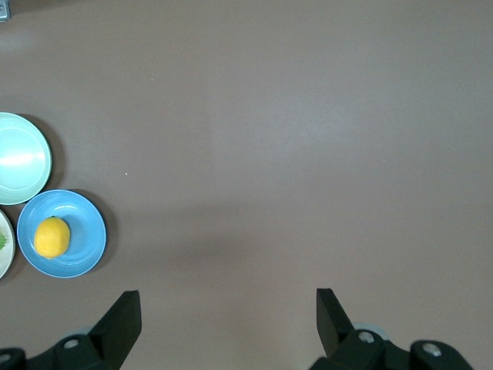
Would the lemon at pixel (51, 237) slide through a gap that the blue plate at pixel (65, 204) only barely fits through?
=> yes
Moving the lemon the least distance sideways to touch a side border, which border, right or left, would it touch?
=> left
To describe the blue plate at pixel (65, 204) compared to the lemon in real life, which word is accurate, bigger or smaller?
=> bigger
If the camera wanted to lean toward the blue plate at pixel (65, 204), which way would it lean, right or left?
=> left
